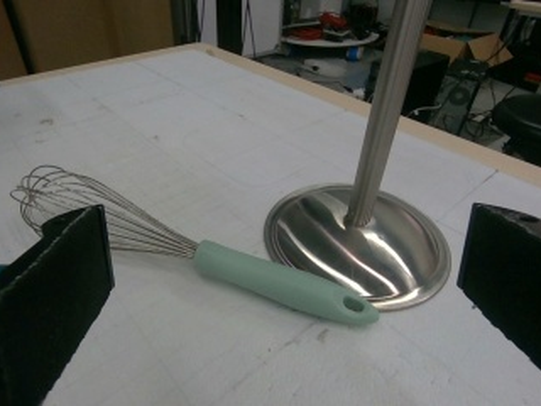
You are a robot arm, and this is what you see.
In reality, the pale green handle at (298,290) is 0.9 inches wide.
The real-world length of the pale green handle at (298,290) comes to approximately 4.9 inches.
